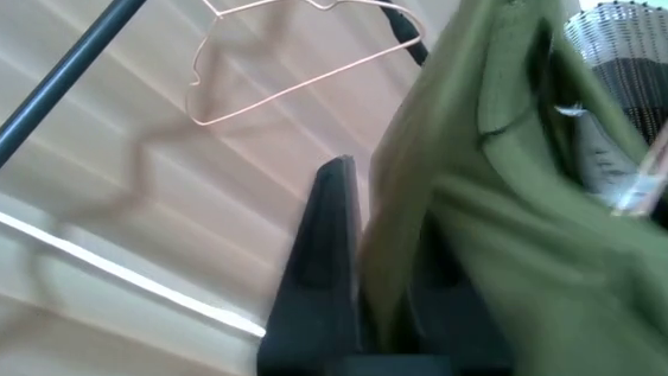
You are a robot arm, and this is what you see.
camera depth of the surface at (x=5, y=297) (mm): 578
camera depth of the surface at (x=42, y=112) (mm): 372
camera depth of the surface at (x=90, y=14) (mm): 538
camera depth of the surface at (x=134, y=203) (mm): 645
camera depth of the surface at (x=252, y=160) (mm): 750
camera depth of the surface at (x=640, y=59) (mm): 875
